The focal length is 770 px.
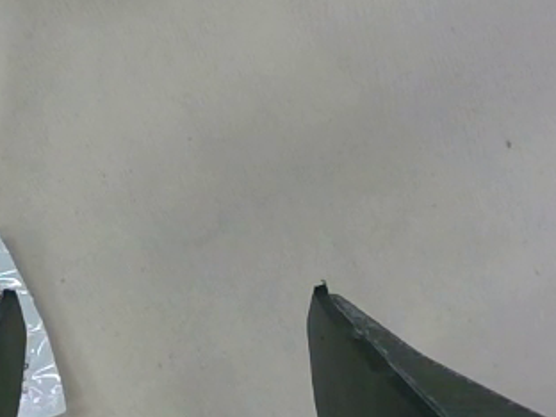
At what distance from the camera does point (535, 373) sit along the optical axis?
0.25 meters

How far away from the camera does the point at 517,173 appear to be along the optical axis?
26.4 centimetres

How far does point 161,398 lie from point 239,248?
0.05 m

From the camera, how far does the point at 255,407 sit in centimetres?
23.4

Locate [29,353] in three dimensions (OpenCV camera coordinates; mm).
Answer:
(-75, 44, 223)

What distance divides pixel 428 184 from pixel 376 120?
2.7cm

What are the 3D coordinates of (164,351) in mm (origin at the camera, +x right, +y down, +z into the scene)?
(-35, 44, 232)

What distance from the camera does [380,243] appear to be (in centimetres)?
25.1

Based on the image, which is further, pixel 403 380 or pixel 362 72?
pixel 362 72

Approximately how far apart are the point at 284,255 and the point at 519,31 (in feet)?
0.37

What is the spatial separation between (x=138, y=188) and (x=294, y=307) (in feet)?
0.20

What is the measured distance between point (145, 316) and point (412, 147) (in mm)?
102

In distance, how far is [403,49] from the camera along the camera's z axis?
266 mm

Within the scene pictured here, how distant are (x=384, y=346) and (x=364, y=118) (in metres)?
0.15

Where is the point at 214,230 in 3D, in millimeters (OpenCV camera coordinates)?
(-21, 7, 242)

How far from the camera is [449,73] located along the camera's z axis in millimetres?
267

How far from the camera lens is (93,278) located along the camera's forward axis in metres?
0.23

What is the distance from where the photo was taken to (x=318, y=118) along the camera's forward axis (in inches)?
10.06

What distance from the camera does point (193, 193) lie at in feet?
0.80
